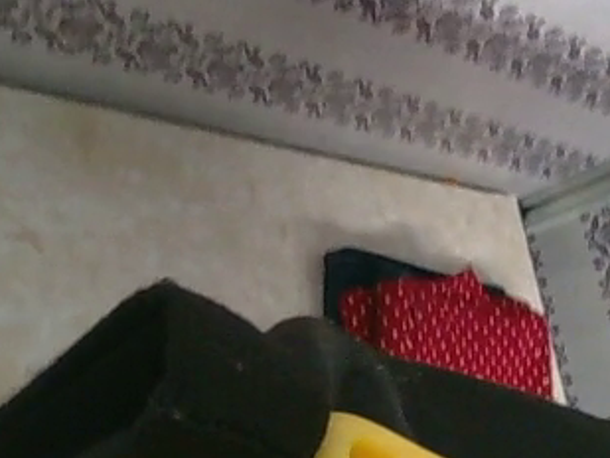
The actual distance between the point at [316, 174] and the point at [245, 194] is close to 4 inches.
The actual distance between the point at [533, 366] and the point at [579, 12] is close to 13 inches.
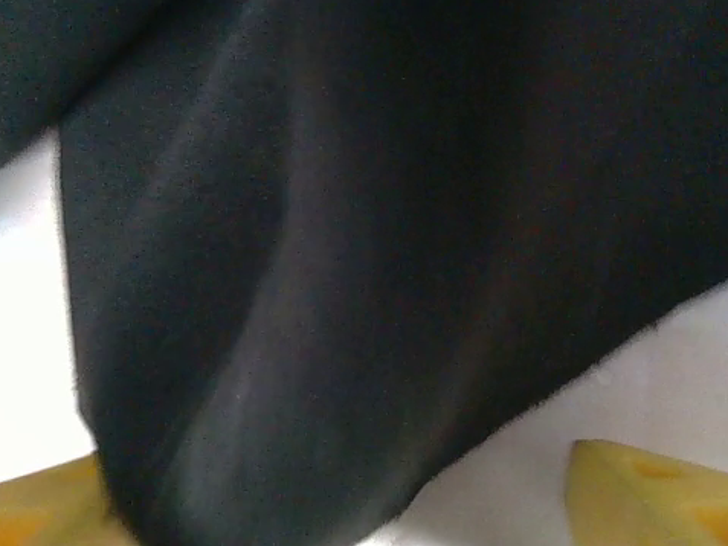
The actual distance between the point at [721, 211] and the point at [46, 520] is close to 4 inches.
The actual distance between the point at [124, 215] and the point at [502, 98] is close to 3 inches.
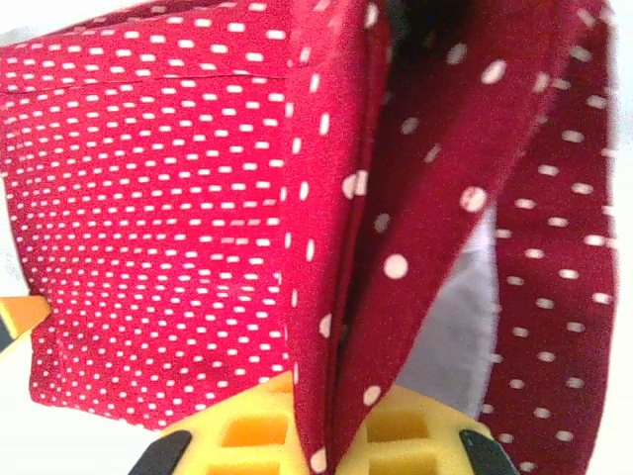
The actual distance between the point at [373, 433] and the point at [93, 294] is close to 10 inches.
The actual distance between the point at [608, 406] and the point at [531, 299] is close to 2 inches.
